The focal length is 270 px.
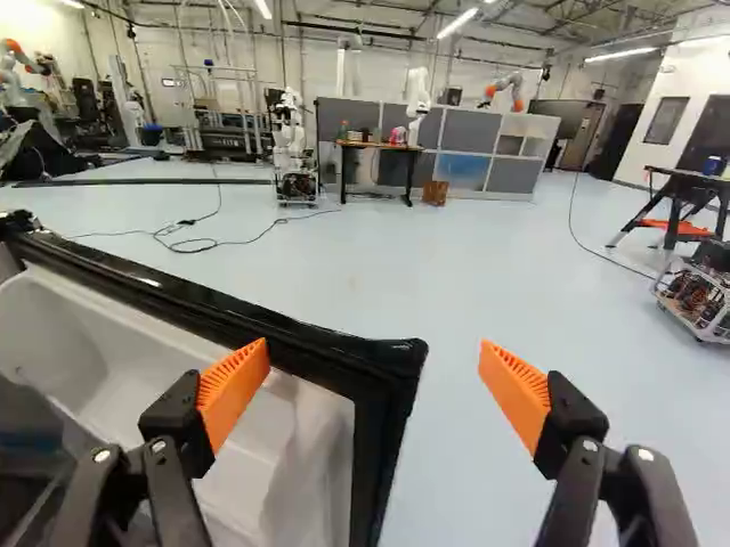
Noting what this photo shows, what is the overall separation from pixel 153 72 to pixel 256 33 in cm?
263.6

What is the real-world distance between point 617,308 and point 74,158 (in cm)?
661.1

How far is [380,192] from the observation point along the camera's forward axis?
3936 mm

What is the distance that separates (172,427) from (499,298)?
76.52 inches

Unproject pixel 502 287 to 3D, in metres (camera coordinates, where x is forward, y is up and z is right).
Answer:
(1.950, -0.021, 0.906)

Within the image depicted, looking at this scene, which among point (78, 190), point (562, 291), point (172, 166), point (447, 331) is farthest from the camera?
point (172, 166)

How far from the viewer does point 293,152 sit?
2.950 meters

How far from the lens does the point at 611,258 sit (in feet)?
8.498

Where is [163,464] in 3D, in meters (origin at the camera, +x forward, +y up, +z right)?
(0.095, -0.064, -0.075)

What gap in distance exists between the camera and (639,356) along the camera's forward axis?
143.3 centimetres

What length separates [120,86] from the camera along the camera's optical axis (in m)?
5.863

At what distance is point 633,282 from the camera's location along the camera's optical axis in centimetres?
218.6

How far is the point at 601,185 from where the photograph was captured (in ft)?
21.029

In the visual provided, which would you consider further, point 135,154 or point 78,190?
point 135,154

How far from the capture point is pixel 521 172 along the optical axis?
414.0 centimetres

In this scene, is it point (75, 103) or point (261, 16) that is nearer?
point (75, 103)

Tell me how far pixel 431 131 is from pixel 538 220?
1.842 metres
